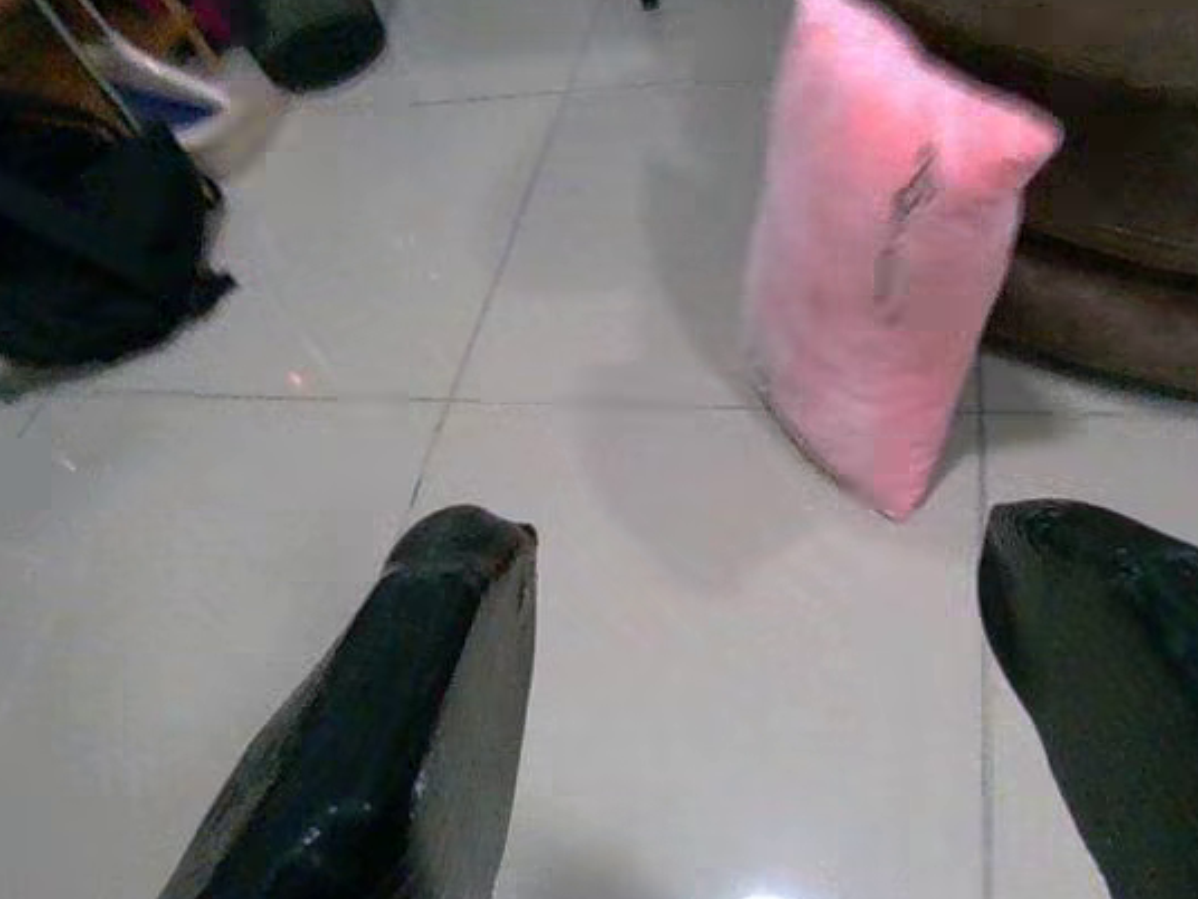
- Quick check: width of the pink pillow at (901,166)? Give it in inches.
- 7.8 inches
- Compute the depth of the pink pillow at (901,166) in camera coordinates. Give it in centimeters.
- 59.9 centimeters
